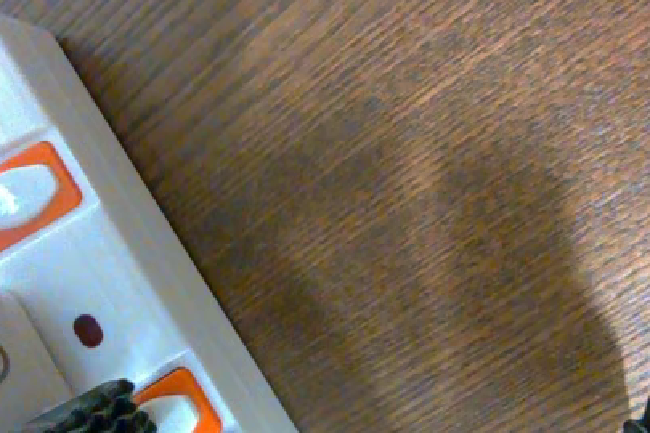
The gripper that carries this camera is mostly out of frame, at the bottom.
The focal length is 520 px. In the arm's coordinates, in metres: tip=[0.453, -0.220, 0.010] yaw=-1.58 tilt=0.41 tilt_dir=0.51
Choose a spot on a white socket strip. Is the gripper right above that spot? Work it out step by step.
White socket strip: pixel (101, 265)
Where the gripper would land: (410, 376)
Error right in the image ≈ -0.057 m
Error up in the image ≈ 0.025 m
Image right, in the arm's axes = (cos(yaw), sin(yaw)) = (cos(-1.58), sin(-1.58)) = (-0.009, -1.000)
Image up, in the arm's axes = (-sin(yaw), cos(yaw)) = (1.000, -0.009)
Move = error right × image right + error up × image up = -0.057 × (-0.009, -1.000) + 0.025 × (1.000, -0.009) = (0.026, 0.057) m
Goal = tip + move = (0.453, -0.220) + (0.026, 0.057) = (0.479, -0.163) m
Distance to move = √(0.026² + 0.057²) = 0.063 m
Lined up (within 0.02 m)? 0.063 ≥ 0.02, so no
